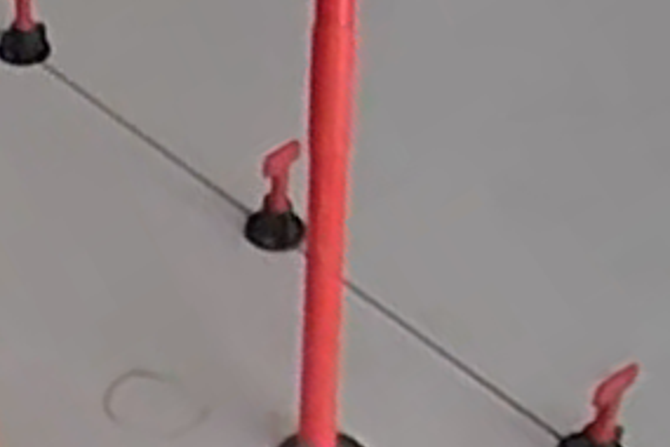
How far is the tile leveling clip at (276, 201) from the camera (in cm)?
79.3
